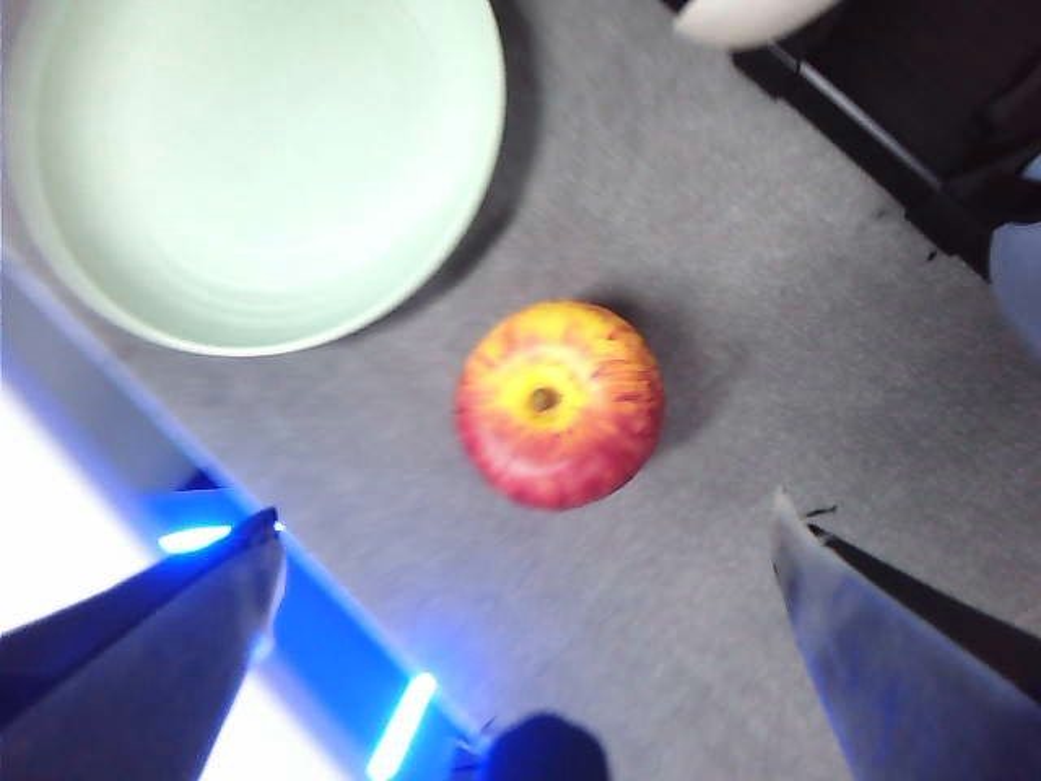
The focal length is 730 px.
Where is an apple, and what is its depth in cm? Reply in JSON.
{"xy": [558, 394], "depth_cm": 23.8}
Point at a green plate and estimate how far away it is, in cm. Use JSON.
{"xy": [244, 174], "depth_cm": 31.4}
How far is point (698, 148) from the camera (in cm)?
29.4
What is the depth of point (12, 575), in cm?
32.7
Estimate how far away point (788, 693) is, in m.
0.284
